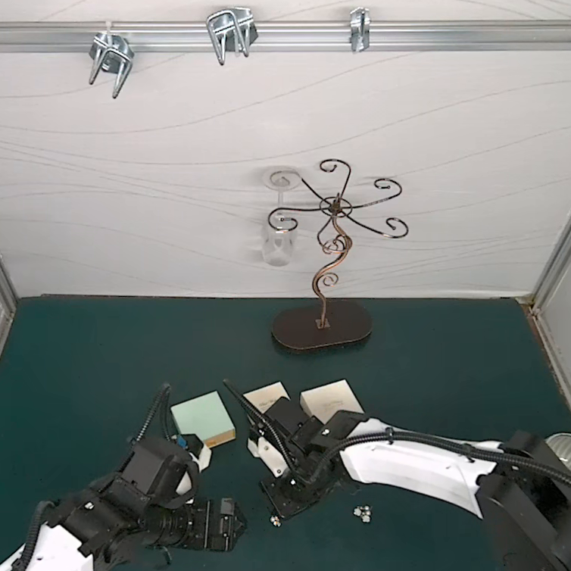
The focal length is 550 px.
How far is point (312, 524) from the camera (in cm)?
92.3
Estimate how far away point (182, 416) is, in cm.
100.5
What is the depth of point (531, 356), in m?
1.16
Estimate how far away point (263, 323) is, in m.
1.18
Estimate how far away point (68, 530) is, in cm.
55.0
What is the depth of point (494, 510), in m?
0.49
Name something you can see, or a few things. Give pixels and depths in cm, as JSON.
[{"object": "bronze swirl jewelry stand", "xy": [338, 228], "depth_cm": 98.8}]
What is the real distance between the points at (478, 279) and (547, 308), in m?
0.18
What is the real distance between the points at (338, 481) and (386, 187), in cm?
55.1
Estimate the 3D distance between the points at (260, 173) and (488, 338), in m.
0.61
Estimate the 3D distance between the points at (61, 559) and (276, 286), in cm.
85.0
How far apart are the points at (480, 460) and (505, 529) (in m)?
0.07
